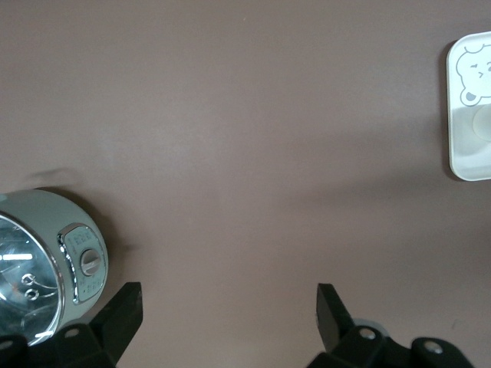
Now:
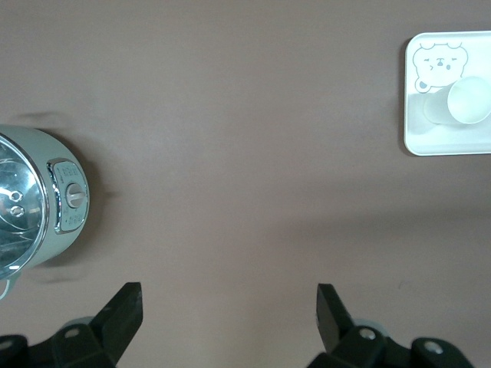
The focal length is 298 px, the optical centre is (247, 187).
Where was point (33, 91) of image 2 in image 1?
[40, 149]
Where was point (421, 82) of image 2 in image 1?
[468, 93]
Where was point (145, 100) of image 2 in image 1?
[153, 146]
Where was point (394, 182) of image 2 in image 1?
[440, 211]
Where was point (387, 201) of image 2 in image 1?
[432, 233]
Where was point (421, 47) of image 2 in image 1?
[466, 51]
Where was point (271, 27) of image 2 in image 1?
[283, 50]
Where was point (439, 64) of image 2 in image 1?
[490, 68]
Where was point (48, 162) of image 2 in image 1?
[59, 233]
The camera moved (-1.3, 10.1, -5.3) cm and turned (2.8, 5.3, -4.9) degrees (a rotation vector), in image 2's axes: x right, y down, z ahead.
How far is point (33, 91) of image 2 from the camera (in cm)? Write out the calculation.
Same point in image 1: (40, 149)
Lens distortion: small
With the camera's turn undone = (40, 149) rotated by (-2.8, -5.3, 4.9) degrees = (2, 142)
Shift in y = 142 - 91 = 51 px
Pixels from centre = 142 - 187 = -45 px
Depth = (focal length * move down - pixels from centre * move ahead) / shift = (298 * 10.1 - (-45) * (-5.3)) / 51 = (3009.8 - 238.5) / 51 = 2771.3 / 51 = 54.3 cm
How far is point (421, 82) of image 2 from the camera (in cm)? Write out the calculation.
Same point in image 1: (468, 93)
Lens distortion: small
With the camera's turn undone = (468, 93) rotated by (-2.8, -5.3, 4.9) degrees = (432, 131)
Shift in y = 131 - 82 = 49 px
Pixels from centre = 131 - 187 = -56 px
Depth = (focal length * move down - pixels from centre * move ahead) / shift = (298 * 10.1 - (-56) * (-5.3)) / 49 = (3009.8 - 296.8) / 49 = 2713 / 49 = 55.4 cm
